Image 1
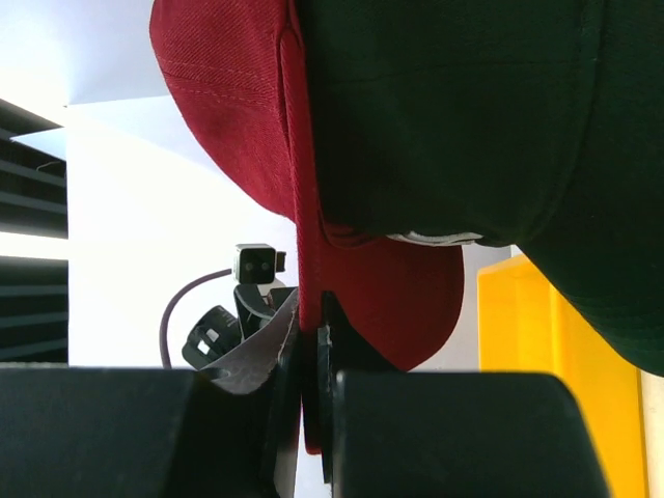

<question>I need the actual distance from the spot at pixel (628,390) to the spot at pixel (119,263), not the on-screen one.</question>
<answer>921 mm</answer>
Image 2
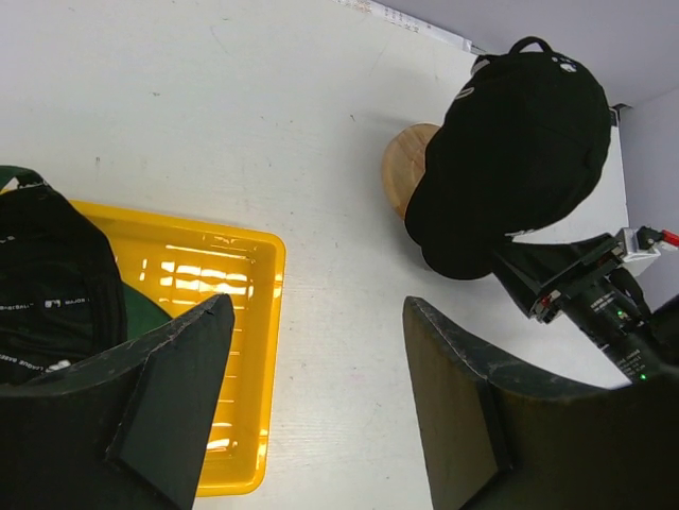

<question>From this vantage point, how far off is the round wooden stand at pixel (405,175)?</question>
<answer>557 mm</answer>
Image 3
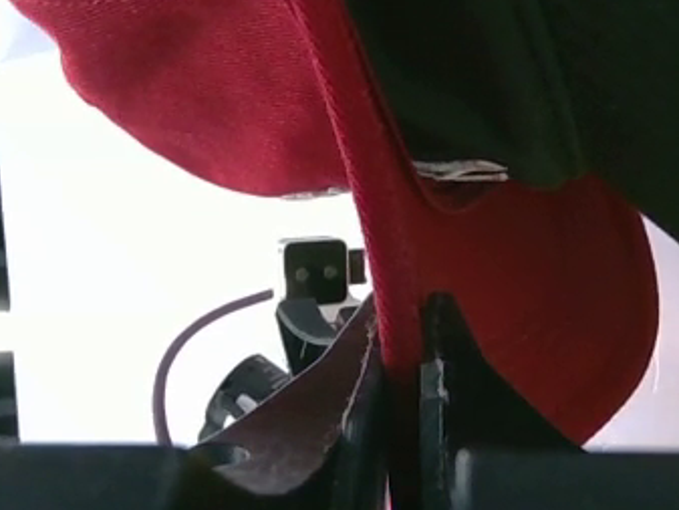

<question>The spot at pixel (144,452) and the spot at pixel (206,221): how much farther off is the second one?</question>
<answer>933 mm</answer>
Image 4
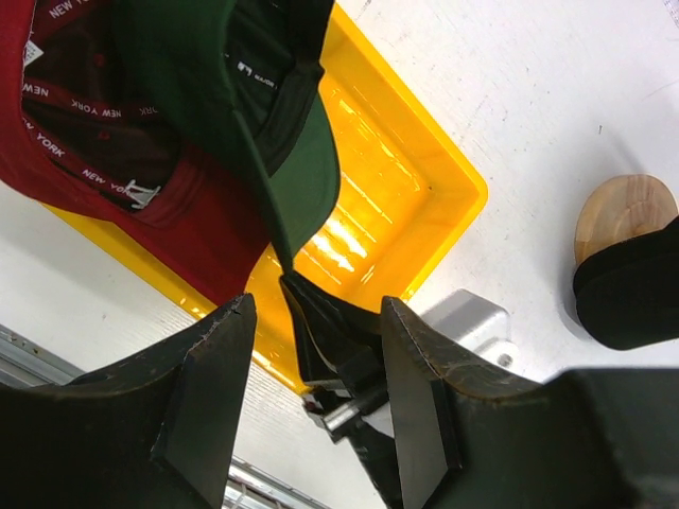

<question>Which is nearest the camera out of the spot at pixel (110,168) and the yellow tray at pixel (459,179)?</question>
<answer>the spot at pixel (110,168)</answer>
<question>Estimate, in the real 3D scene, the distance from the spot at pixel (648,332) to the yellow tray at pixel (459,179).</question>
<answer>284 mm</answer>
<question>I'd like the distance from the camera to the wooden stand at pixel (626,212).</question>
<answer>485 mm</answer>
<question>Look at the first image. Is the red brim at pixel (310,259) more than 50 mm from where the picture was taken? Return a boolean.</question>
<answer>true</answer>
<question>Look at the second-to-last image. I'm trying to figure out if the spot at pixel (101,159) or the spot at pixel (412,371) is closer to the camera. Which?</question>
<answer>the spot at pixel (412,371)</answer>
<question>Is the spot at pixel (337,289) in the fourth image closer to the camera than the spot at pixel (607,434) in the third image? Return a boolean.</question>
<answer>true</answer>
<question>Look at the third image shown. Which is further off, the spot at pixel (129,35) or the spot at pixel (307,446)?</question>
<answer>the spot at pixel (129,35)</answer>
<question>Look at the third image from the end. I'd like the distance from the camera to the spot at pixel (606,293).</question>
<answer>427 mm</answer>
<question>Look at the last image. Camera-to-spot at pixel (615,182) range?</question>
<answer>491 mm</answer>
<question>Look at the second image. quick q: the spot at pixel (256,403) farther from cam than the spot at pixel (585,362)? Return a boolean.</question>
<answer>false</answer>
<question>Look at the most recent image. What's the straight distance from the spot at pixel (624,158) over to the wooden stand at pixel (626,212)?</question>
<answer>75 mm</answer>
